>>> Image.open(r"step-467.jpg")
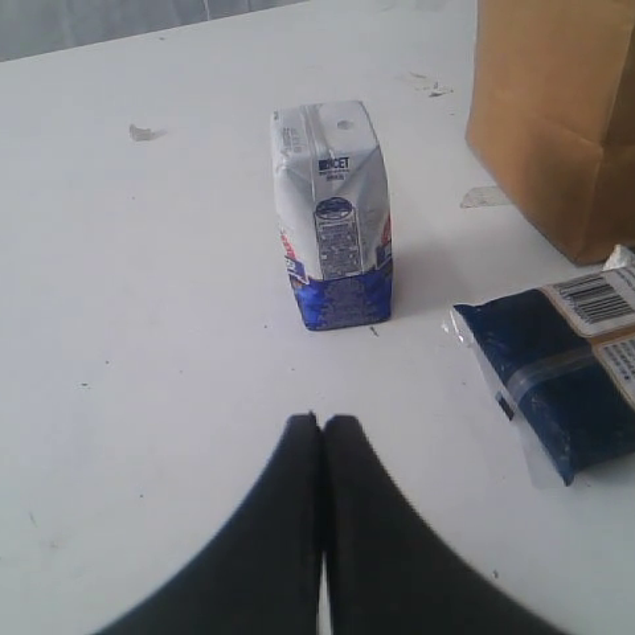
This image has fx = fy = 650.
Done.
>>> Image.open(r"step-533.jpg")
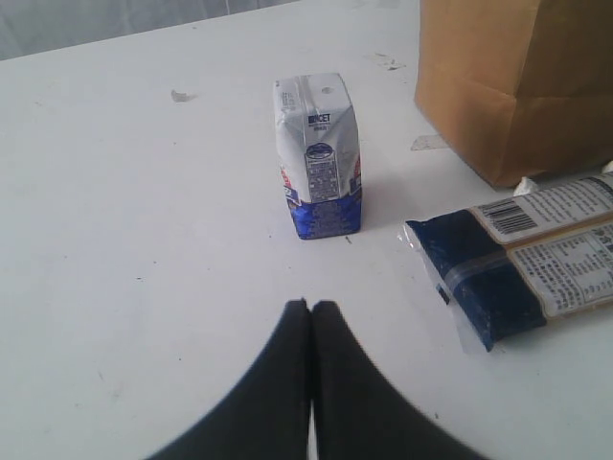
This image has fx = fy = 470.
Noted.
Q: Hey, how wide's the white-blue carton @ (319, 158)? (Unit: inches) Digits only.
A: 2.0
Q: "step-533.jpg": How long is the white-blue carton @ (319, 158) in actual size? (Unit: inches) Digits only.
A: 4.3
